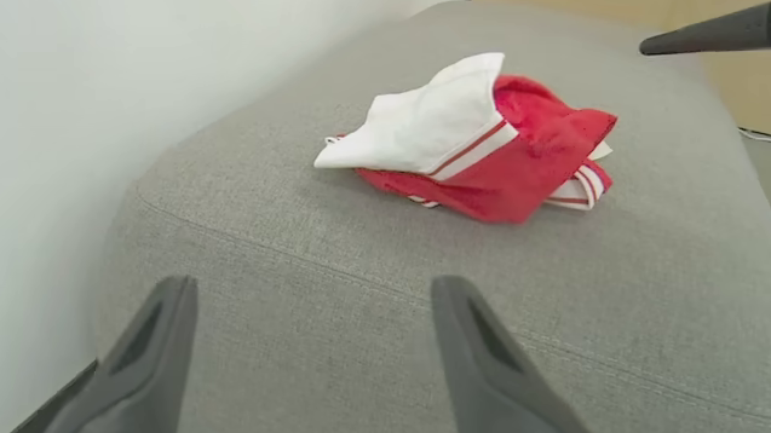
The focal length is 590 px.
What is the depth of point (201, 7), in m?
0.652
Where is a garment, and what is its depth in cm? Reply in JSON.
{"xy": [476, 145], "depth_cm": 35.7}
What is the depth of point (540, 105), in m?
0.405
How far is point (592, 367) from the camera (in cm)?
34.6
